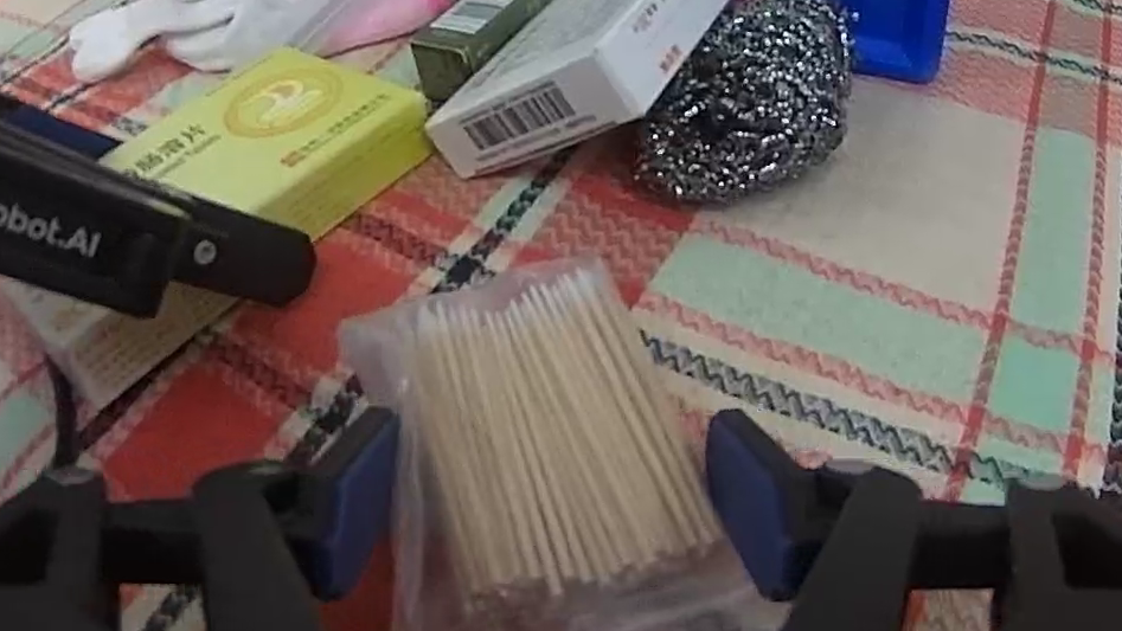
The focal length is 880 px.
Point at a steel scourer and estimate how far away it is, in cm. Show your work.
Position in the image: (739, 111)
Edges: (690, 52), (829, 155)
Size in the image = sqrt((829 - 690)^2 + (155 - 52)^2) = 173 px
Real size ≈ 4.4 cm
Distance = focal length * real size / size in the image = 880 * 4.4 / 173 = 22.4 cm
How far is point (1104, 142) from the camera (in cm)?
22.4
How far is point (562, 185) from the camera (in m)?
0.234
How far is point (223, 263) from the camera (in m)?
0.171
